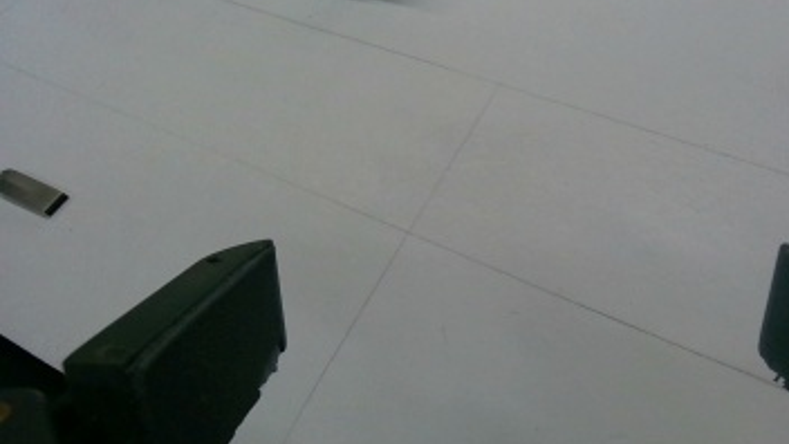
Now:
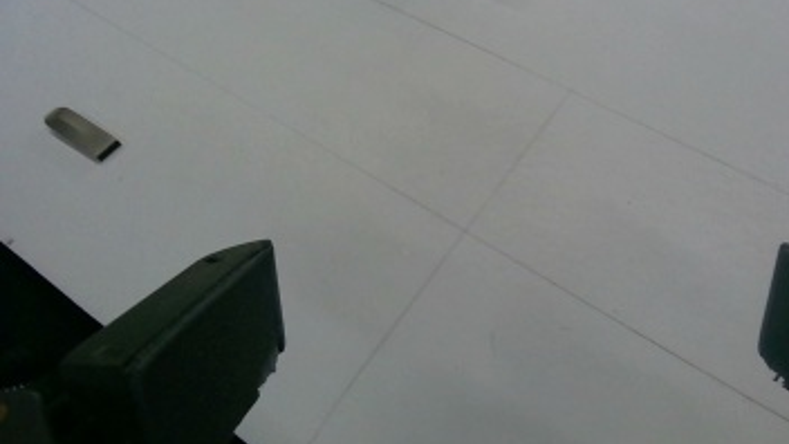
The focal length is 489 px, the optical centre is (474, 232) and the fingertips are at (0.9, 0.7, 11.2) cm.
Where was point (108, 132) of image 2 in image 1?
[54, 187]
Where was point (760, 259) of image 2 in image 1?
[699, 218]
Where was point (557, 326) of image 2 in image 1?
[506, 311]
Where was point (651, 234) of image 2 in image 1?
[589, 210]
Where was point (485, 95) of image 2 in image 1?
[417, 100]
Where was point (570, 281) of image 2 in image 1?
[515, 266]
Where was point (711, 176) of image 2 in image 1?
[643, 146]
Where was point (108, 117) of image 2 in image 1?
[53, 173]
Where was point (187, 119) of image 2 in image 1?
[131, 164]
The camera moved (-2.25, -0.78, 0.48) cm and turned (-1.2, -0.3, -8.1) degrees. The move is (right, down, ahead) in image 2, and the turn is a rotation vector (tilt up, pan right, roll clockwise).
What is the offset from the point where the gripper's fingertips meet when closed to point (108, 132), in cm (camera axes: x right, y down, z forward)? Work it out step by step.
Same point in image 1: (54, 187)
Lens distortion: small
Corrected for the turn = (54, 187) rotated by (1.2, 0.3, 8.1) degrees = (68, 118)
Disparity in x = 68 - 108 = -40 px
Pixels from centre = 68 - 474 = -406 px
Depth = (focal length * move right - pixels from centre * move ahead) / disparity = (489 * (-2.25) - (-406) * 0.48) / (-40) = (-1100.25 - (-194.88)) / (-40) = -905.37 / (-40) = 22.6 cm
Right of the camera ≈ -17.1 cm
Down from the camera ≈ -4.7 cm
From the fingertips = (right, down, depth) - fingertips = (-17.1, -4.7, 22.6) - (0.9, 0.7, 11.2) = (-18.0, -5.4, 11.4) cm
Would the fingertips close on that exact spot? no
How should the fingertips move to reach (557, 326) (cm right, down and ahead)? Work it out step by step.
Same point in image 1: (506, 311)
Lens distortion: small
Corrected for the turn = (506, 311) rotated by (1.2, 0.3, 8.1) degrees = (498, 304)
Disparity in x = 498 - 557 = -59 px
Pixels from centre = 498 - 474 = 24 px
Depth = (focal length * move right - pixels from centre * move ahead) / disparity = (489 * (-2.25) - 24 * 0.48) / (-59) = (-1100.25 - 11.52) / (-59) = -1111.77 / (-59) = 18.8 cm
Right of the camera = (x - centre x) * depth / focal length = (557 - 474) * 18.8 / 489 = 3.2 cm
Down from the camera = (y - centre y) * depth / focal length = (326 - 232) * 18.8 / 489 = 3.6 cm
From the fingertips = (right, down, depth) - fingertips = (3.2, 3.6, 18.8) - (0.9, 0.7, 11.2) = (2.3, 2.9, 7.6) cm
Would the fingertips close on that exact spot? no
